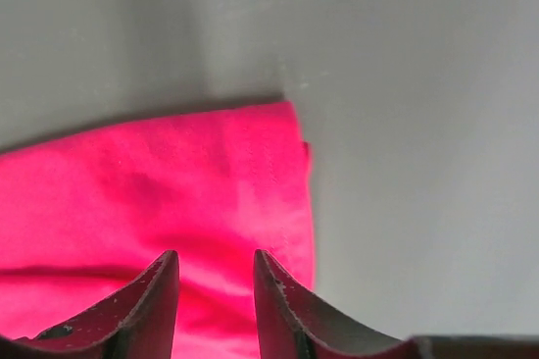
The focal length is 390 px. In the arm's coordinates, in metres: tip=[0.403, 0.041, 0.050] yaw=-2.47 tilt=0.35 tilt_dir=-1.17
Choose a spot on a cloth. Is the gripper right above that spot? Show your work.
Cloth: at (157, 192)
Going straight down, the gripper lands at: (211, 222)
Error right in the picture ≈ -0.023 m
Error up in the picture ≈ 0.014 m
Picture right, in the arm's axes = (cos(yaw), sin(yaw)) = (cos(-2.47), sin(-2.47)) = (-0.783, -0.622)
Picture up, in the arm's axes = (-sin(yaw), cos(yaw)) = (0.622, -0.783)
Move = error right · picture right + error up · picture up = -0.023 · (-0.783, -0.622) + 0.014 · (0.622, -0.783) = (0.027, 0.003) m
Target = tip + move = (0.403, 0.041) + (0.027, 0.003) = (0.430, 0.044) m
Length of the move = √(0.027² + 0.003²) = 0.027 m
Lined up (within 0.02 m)? 0.027 ≥ 0.02, so no
